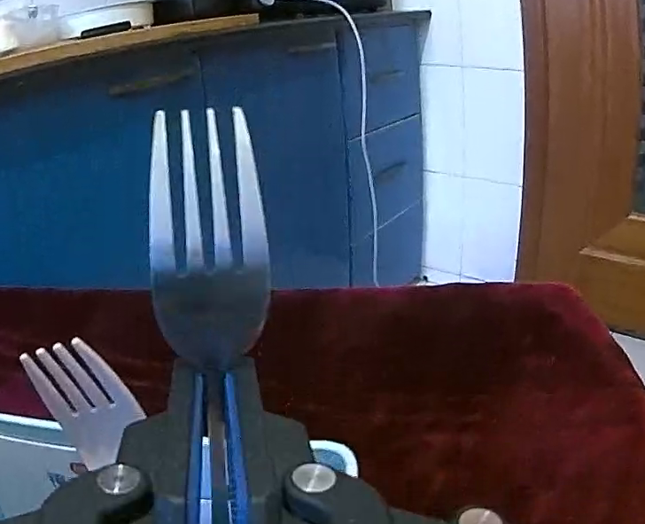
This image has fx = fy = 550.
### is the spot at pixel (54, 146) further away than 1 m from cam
No.

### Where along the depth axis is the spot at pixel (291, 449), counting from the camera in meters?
0.090 m.

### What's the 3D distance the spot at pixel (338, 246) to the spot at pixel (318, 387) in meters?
0.891 m.

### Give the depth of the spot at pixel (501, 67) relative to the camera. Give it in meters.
1.260 m.

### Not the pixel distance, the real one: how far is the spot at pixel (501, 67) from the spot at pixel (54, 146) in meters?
1.081 m.

